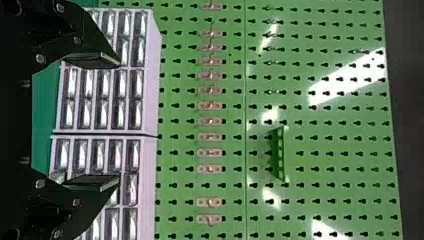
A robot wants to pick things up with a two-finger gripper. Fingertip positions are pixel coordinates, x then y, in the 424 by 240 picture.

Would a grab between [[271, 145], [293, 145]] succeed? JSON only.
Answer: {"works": true}

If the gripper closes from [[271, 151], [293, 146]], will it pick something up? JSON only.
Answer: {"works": true}

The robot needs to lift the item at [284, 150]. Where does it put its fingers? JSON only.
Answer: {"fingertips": [[272, 158], [293, 155]]}

